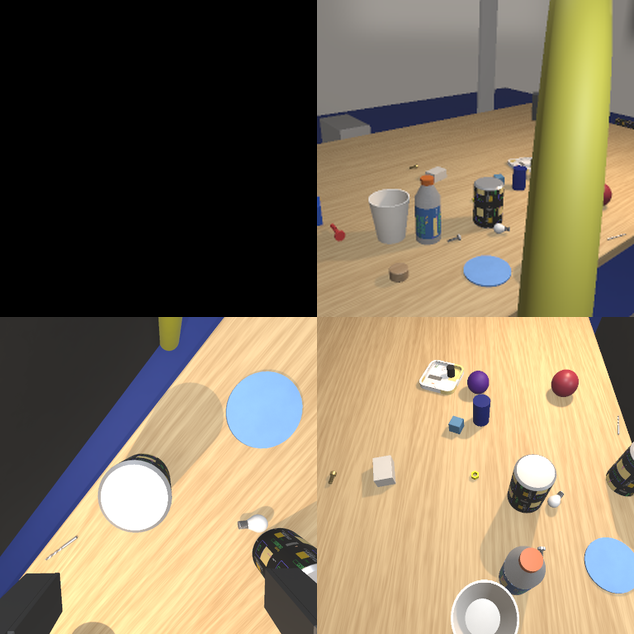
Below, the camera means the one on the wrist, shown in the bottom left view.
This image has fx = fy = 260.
Compared with the jaws, the drill bit at <62, 547> is off to the left.
The approach depth from the fingertips to the drill bit at <62, 547> is about 10 inches.
Getting the fingertips onto the coaster at <264, 410> requires moving 5 inches to the right, 4 inches up and 10 inches forward.
Measured from the camera, the bulb at <254, 523> is 13 inches away.
